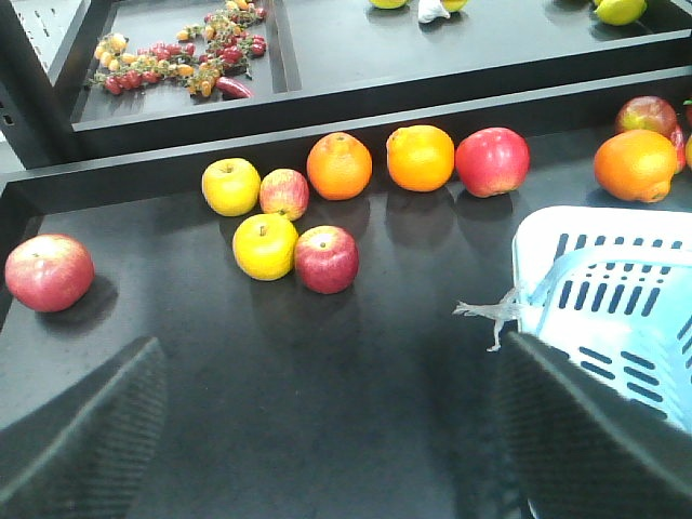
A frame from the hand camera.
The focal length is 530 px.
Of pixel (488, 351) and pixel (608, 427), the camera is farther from pixel (488, 351).
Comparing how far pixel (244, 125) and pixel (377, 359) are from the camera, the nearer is pixel (377, 359).
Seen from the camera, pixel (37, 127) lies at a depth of 0.745 meters.
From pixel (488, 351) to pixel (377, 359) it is 0.117 meters.
